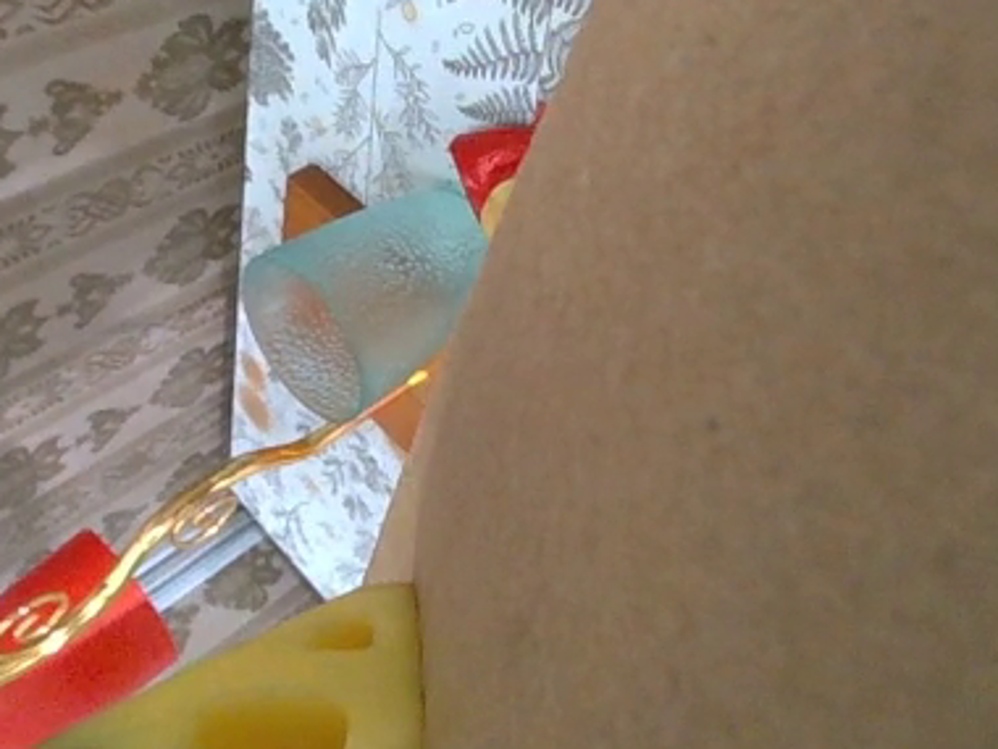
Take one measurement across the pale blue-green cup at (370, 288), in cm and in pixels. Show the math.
Actual size ≈ 6.7 cm
Opposite edges: (339, 220), (409, 373)
Apparent size = √((409 - 339)² + (373 - 220)²) = 168 px
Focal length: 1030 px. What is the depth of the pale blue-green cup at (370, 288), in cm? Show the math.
Depth = focal length · actual size / apparent size = 1030 · 6.7 / 168 = 41.1 cm
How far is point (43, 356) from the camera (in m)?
0.609
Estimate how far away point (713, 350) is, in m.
0.062
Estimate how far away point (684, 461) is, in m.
0.061
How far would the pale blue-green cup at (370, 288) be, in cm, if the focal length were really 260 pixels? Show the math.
Depth = focal length · actual size / apparent size = 260 · 6.7 / 168 = 10.4 cm
